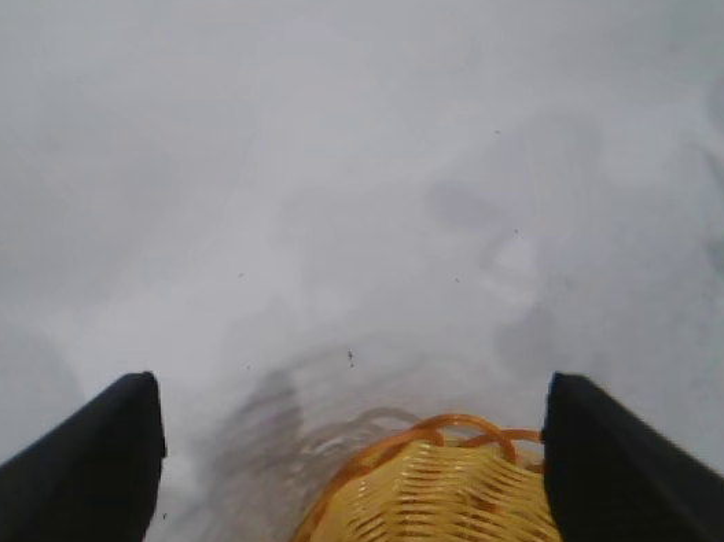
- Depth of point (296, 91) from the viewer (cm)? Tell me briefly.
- That's 29.1 cm.
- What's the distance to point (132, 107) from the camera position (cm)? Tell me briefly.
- I'd say 26.3 cm.
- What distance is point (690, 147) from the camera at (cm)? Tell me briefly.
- It's 37.3 cm away.
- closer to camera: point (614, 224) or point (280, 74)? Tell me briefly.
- That's point (280, 74).
